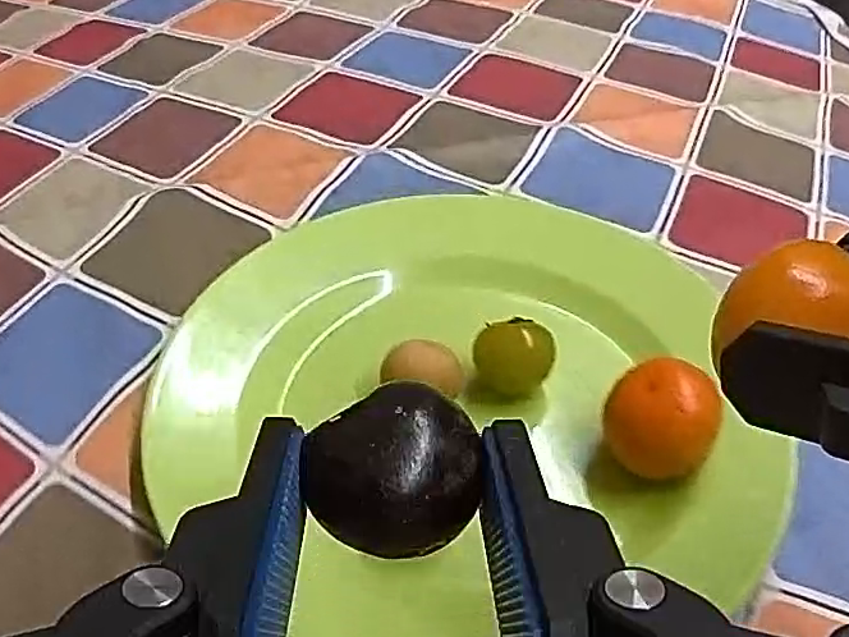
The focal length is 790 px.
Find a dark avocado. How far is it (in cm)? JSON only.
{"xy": [395, 484], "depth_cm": 10.9}
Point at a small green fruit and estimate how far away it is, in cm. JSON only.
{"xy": [513, 353], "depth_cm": 26.2}
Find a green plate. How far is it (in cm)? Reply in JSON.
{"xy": [375, 269], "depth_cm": 31.6}
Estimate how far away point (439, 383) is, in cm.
25.6
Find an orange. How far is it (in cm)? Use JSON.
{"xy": [794, 298], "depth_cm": 13.1}
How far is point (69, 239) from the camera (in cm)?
35.3
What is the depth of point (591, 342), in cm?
29.3
